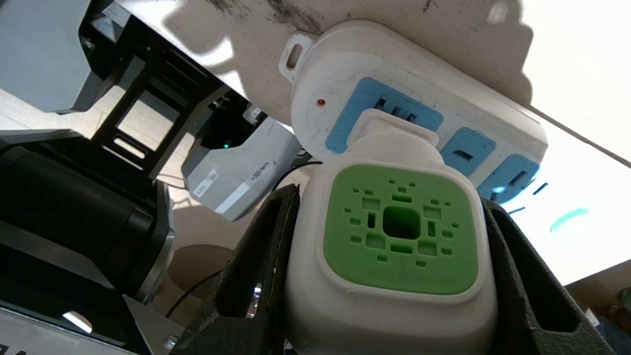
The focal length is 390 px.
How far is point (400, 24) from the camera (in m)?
0.161
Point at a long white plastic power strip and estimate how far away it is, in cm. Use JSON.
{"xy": [444, 102], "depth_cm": 14.7}
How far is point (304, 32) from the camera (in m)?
0.167
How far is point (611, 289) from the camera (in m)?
1.400
